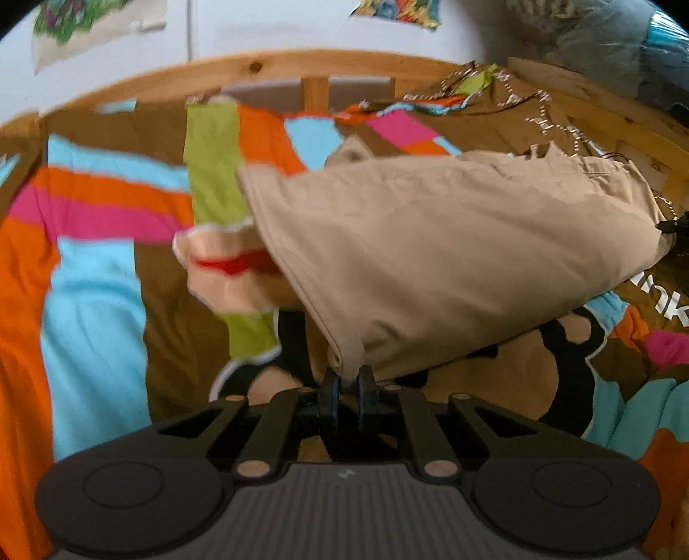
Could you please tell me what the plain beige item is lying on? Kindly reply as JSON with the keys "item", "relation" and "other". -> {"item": "plain beige cloth", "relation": "on", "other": "colourful patterned bedspread"}
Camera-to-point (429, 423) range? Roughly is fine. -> That's 3 inches.
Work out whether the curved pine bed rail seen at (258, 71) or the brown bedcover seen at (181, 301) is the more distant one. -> The curved pine bed rail, I'd say.
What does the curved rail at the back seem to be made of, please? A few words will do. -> Light-coloured wood
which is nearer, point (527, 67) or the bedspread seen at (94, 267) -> The bedspread seen at (94, 267), I think.
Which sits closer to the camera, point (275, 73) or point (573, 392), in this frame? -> It looks like point (573, 392) is nearer.
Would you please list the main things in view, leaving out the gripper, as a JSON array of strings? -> ["beige cloth", "multicoloured patterned bedspread", "wooden bed rail", "pale wall", "colourful pictures on the wall"]
